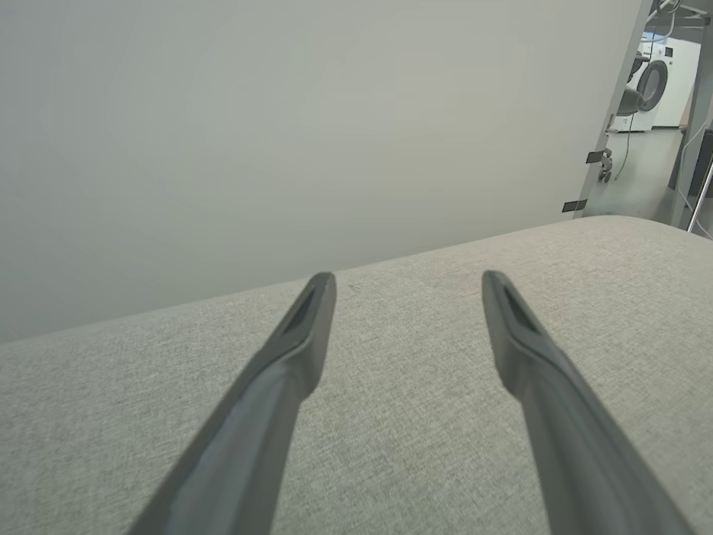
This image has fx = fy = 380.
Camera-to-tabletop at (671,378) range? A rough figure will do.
Approx. 186 mm

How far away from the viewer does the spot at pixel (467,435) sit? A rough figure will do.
Approx. 158 mm

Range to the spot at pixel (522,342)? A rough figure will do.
Approx. 80 mm

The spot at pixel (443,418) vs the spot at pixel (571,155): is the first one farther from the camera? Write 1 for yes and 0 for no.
0

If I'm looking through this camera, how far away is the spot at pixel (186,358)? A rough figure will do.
Approx. 206 mm

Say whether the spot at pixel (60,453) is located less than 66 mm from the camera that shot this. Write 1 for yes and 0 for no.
0

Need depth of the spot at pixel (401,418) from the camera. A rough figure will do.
Approx. 166 mm

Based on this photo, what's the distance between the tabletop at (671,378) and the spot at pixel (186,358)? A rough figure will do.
Approx. 264 mm

